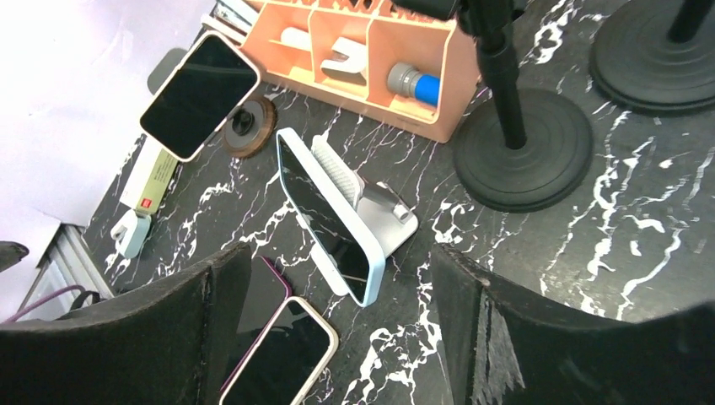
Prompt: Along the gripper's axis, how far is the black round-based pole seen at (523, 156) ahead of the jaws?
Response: About 142 millimeters

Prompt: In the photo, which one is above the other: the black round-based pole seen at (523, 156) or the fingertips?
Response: The black round-based pole seen at (523, 156)

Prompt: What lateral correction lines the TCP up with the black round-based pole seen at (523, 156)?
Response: 147 millimeters right

